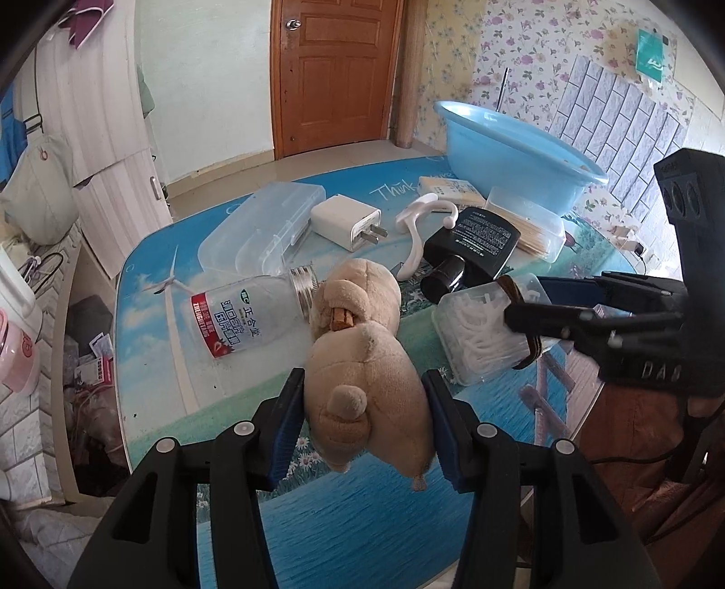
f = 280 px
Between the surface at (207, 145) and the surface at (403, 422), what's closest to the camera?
The surface at (403, 422)

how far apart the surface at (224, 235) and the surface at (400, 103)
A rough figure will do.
197 cm

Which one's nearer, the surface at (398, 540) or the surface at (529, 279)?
The surface at (398, 540)

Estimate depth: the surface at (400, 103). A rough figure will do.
157 cm

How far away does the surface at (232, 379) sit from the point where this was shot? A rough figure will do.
14 cm

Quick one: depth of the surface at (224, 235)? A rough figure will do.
18 cm

